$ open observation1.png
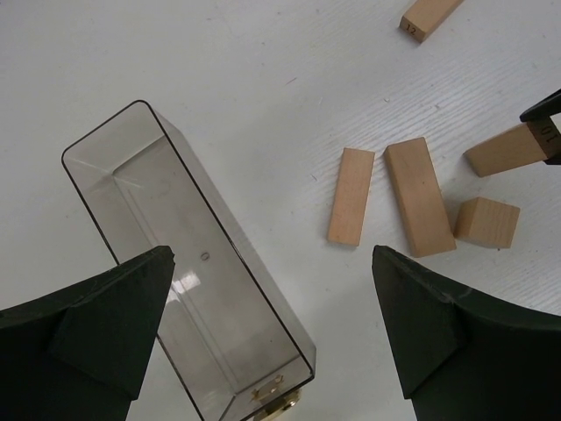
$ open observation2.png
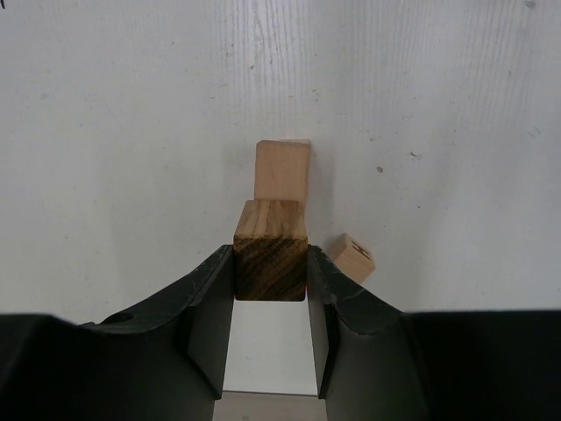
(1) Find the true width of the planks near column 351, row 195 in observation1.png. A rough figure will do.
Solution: Roughly 25 millimetres.
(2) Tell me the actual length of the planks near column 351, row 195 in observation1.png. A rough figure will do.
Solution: Roughly 75 millimetres.
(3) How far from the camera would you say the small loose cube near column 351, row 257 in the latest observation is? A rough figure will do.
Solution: Roughly 267 millimetres.
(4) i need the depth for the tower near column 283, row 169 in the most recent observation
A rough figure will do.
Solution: Roughly 190 millimetres.
